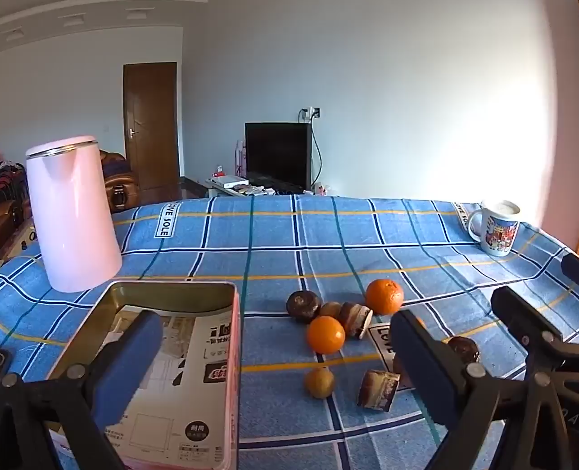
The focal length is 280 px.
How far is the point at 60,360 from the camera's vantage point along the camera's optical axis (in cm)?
14.7

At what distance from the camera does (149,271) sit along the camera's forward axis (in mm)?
373

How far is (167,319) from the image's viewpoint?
0.920 ft

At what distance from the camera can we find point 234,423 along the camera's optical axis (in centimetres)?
15.9

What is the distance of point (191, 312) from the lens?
294 mm

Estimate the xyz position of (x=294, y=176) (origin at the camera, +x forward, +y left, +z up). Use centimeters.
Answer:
(182.7, -3.6, 39.6)

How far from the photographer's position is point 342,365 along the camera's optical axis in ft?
0.768

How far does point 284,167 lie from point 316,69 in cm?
73.9

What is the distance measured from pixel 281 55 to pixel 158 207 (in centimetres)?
194.3

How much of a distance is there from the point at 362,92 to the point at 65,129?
3.891m

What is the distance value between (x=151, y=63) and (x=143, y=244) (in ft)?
14.257

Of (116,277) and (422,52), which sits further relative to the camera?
(422,52)

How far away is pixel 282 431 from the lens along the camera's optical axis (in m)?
0.169

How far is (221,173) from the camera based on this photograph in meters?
2.510

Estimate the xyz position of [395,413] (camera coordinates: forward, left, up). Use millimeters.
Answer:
(180, -89, -146)

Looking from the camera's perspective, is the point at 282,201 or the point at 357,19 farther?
the point at 357,19

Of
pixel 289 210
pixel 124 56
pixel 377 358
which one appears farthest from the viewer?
pixel 124 56
